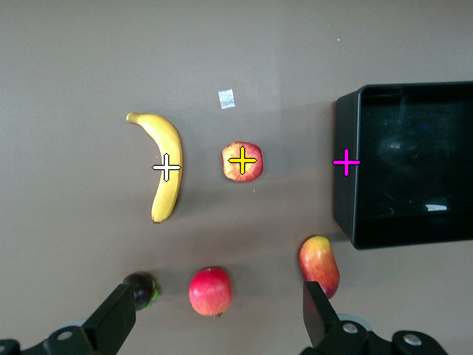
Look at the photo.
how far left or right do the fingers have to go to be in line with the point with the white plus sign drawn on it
10.7 cm left
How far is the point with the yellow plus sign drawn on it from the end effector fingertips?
29.9 cm
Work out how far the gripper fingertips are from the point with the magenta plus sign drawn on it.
34.5 cm
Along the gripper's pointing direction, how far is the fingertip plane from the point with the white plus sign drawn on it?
30.7 cm
